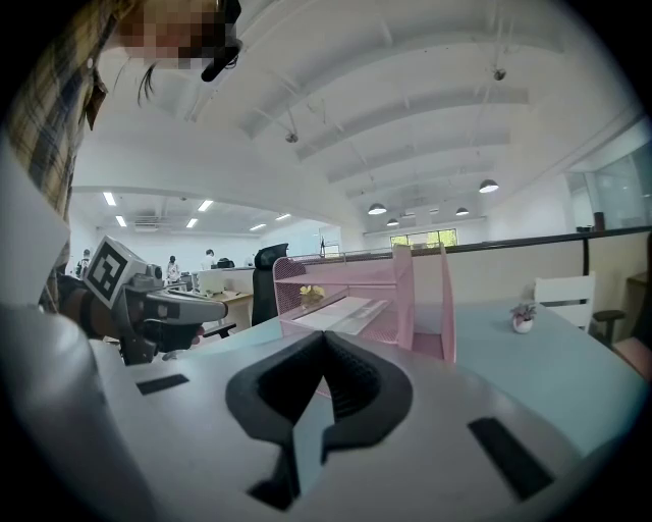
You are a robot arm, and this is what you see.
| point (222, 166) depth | 211.5 cm |
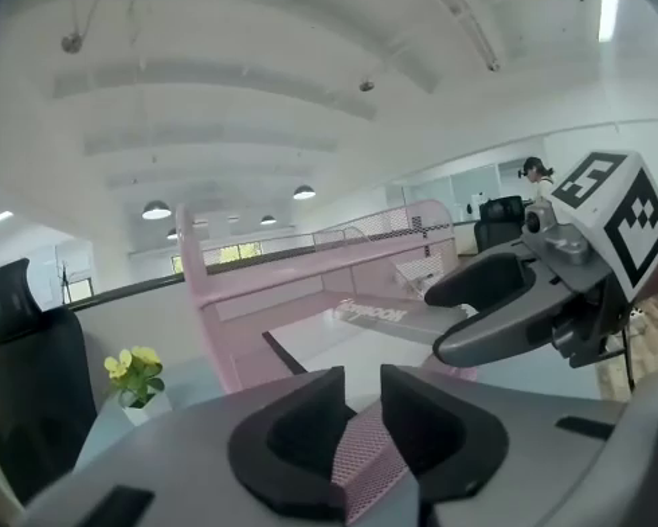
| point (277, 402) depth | 7.0 cm |
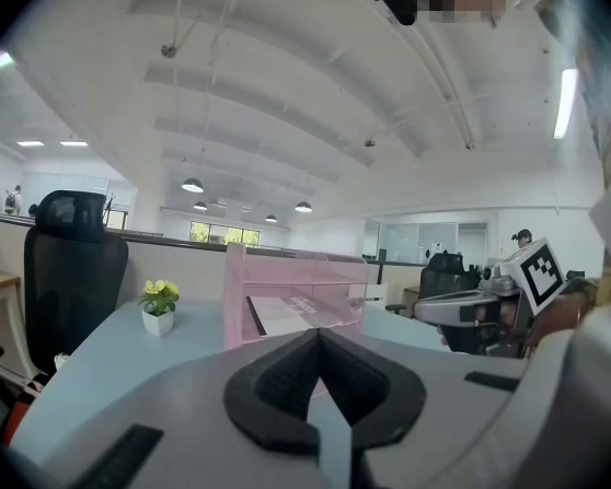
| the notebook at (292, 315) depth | 30.6 cm |
